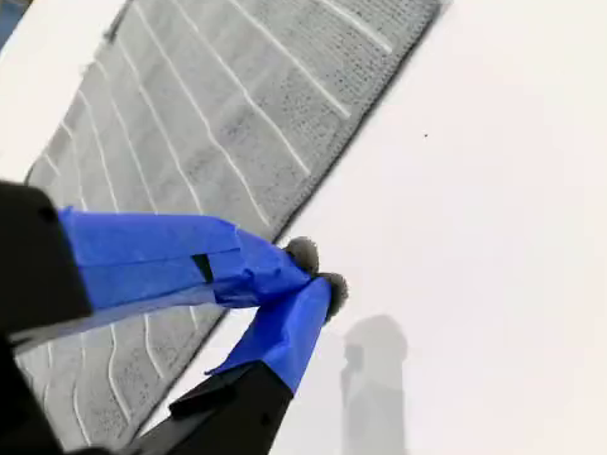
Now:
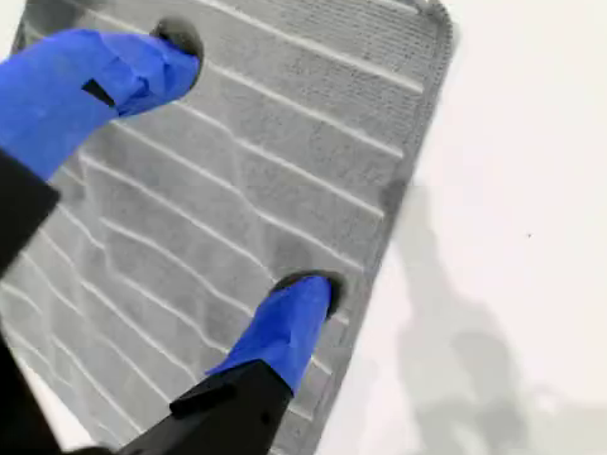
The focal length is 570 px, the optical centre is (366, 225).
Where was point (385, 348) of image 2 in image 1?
hidden
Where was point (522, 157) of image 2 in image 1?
[442, 55]
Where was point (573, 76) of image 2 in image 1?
out of view
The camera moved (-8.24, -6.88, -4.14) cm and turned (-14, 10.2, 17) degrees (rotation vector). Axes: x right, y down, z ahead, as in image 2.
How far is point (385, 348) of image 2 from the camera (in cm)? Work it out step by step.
Match in image 1: hidden, so can't triangulate
Depth by eye ≈ 23.4 cm
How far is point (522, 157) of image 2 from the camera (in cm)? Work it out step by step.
Match in image 1: (442, 55)
Lens distortion: small
Without the rotation = (442, 55) rotated by (14, -10.2, -17) degrees = (263, -112)
Disparity in y = -112 - 157 = -269 px
Pixels from centre = -112 - 225 = -337 px
Depth = (focal length · move down - pixels from centre · move ahead) / disparity = (570 · (-6.88) - (-337) · (-4.14)) / (-269) = (-3921.6 - 1395.18) / (-269) = -5316.78 / (-269) = 19.8 cm
